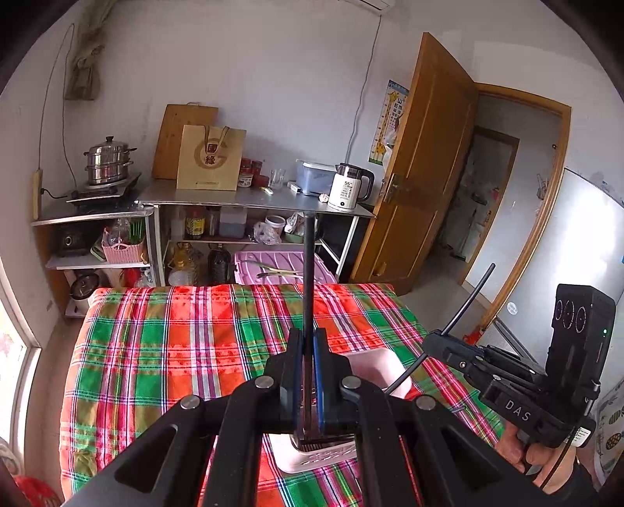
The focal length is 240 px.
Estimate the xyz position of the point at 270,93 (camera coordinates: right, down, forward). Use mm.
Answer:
(-229, -1047, 1099)

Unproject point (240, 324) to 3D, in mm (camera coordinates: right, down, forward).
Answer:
(-132, 100, 442)

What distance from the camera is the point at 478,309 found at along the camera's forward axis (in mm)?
2179

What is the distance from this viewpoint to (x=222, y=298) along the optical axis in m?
0.478

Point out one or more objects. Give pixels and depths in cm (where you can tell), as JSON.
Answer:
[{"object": "purple bin", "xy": [281, 265], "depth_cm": 138.0}, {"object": "pink utensil caddy", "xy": [376, 367], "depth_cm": 28.7}, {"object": "black chopstick", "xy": [308, 269], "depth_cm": 12.2}, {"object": "steamer pot", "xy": [107, 160]}, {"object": "kettle", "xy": [349, 191], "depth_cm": 115.2}, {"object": "steel shelf", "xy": [250, 199], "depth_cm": 107.0}]

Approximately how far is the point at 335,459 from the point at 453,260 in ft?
12.568

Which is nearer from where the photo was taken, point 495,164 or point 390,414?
point 390,414

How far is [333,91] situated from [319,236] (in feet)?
3.297

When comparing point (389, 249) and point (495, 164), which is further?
point (495, 164)

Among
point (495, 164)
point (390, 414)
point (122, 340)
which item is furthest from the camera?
point (495, 164)

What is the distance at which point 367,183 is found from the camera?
1180 mm

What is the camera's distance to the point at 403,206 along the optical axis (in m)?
1.382

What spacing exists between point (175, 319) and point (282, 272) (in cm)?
93.4

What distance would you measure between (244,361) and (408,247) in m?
1.583

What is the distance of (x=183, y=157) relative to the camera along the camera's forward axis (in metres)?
0.908

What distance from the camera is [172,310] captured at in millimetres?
414

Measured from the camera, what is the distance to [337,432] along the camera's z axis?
0.067 meters

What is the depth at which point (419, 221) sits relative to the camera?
61.39 inches
